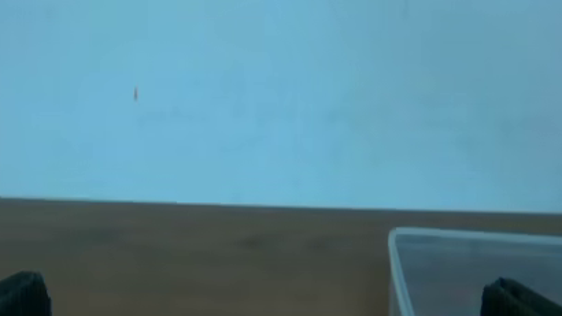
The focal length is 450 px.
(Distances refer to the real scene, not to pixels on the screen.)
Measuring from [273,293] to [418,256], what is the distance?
0.533 ft

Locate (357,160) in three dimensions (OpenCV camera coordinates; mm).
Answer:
(107, 3, 636)

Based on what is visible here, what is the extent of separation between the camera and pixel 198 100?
608 mm

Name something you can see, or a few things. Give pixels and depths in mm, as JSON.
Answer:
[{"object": "plain pale wall", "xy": [265, 88], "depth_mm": 599}]

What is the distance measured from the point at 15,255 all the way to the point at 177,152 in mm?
241

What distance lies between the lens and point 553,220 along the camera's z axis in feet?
2.187

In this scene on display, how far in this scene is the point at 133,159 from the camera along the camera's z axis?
64.5 cm

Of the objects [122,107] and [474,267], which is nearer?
[474,267]

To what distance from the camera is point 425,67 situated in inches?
23.11

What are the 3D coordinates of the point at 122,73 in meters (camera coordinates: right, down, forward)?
(-0.217, -0.116, 0.597)

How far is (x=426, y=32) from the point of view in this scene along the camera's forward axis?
571 mm

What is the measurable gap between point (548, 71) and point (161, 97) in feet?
1.707

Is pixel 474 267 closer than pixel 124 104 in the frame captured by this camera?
Yes

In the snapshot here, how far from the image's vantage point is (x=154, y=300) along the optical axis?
0.477 metres

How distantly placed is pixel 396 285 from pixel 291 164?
303mm

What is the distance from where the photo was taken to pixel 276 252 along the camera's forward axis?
0.569 meters

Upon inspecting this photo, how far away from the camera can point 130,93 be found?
23.90 inches
